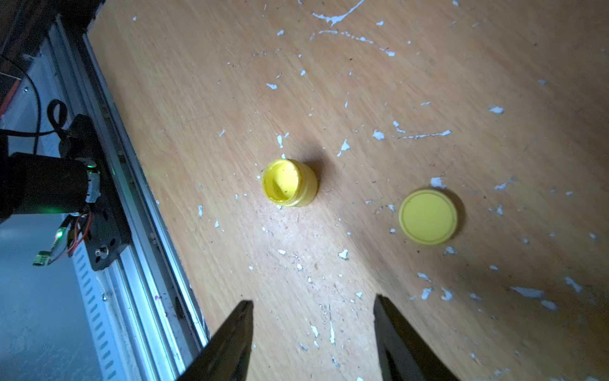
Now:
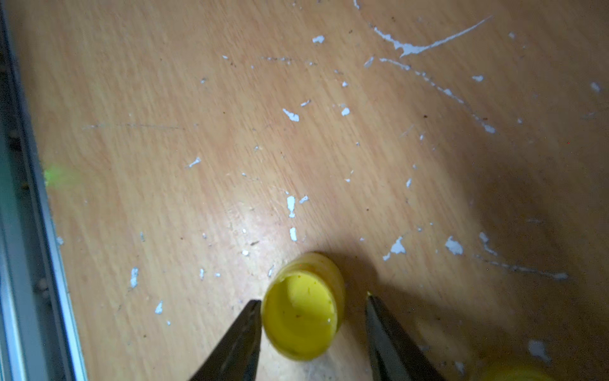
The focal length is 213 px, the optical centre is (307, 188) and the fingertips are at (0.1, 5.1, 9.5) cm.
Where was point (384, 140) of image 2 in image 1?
[328, 83]
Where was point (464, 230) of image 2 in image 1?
[383, 123]
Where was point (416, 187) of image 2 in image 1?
[351, 105]
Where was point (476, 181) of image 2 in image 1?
[387, 89]
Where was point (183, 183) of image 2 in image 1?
[217, 148]
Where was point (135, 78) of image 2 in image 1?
[180, 94]
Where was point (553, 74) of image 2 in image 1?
[427, 4]
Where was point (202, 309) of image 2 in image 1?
[240, 217]
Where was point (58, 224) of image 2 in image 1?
[155, 193]
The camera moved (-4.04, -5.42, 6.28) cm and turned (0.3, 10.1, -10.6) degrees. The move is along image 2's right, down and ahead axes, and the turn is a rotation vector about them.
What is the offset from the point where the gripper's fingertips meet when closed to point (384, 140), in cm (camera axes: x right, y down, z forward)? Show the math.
Same point in image 1: (328, 83)
Lens distortion: small
With the camera's turn undone = (328, 83) rotated by (-0.3, -10.1, 10.6) degrees = (309, 88)
Shift in x = 309 - 384 = -75 px
Pixels from centre = 309 - 307 = 2 px
Depth = (focal length · move right - pixels from centre · move ahead) / shift = (213 · (-4.04) - 2 · 6.28) / (-75) = (-860.52 - 12.56) / (-75) = -873.08 / (-75) = 11.6 cm
Right of the camera = (x - centre x) · depth / focal length = (384 - 307) · 11.6 / 213 = 4.2 cm
Down from the camera = (y - centre y) · depth / focal length = (140 - 188) · 11.6 / 213 = -2.6 cm
From the fingertips = (right, down, depth) - fingertips = (4.2, -2.6, 11.6) - (0.1, 5.1, 9.5) = (4.1, -7.7, 2.1) cm
Between the fingers? no
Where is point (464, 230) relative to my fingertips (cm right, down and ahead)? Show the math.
Same point in image 1: (383, 123)
Lens distortion: small
With the camera's turn undone = (383, 123) rotated by (-0.3, -10.1, 10.6) degrees = (353, 138)
Shift in x = 353 - 464 = -111 px
Pixels from centre = 353 - 307 = 46 px
Depth = (focal length · move right - pixels from centre · move ahead) / shift = (213 · (-4.04) - 46 · 6.28) / (-111) = (-860.52 - 288.88) / (-111) = -1149.4 / (-111) = 10.4 cm
Right of the camera ≈ 7.6 cm
Down from the camera ≈ 1.9 cm
From the fingertips = (right, down, depth) - fingertips = (7.6, 1.9, 10.4) - (0.1, 5.1, 9.5) = (7.5, -3.2, 0.9) cm
Between the fingers? no
